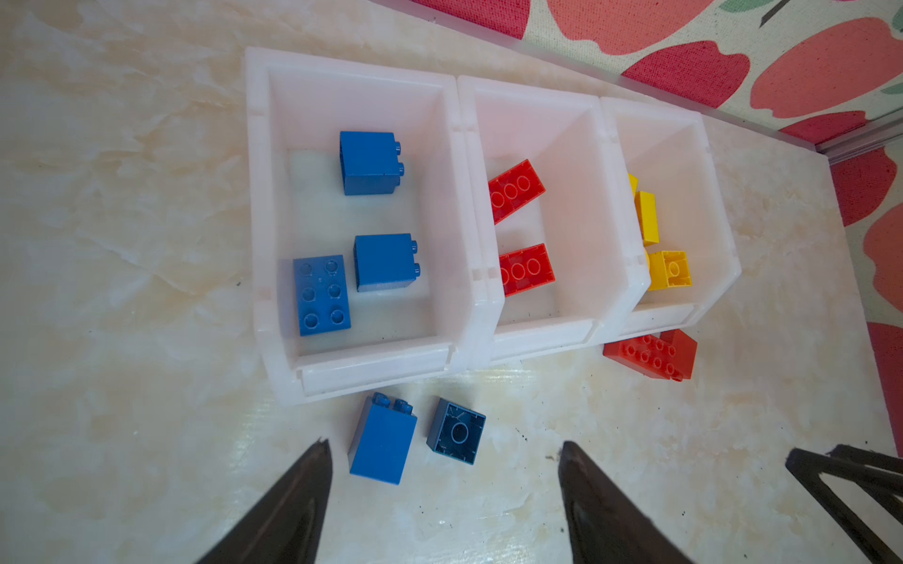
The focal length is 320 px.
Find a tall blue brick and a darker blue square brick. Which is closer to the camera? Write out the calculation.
Tall blue brick: pixel (384, 446), depth ≈ 19.4 cm
Darker blue square brick: pixel (457, 432), depth ≈ 22.6 cm
Comparison: 19.4 < 22.6
Closer to the camera: tall blue brick
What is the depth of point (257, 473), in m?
0.20
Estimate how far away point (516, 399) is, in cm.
26.1
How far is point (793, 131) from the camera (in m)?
0.51
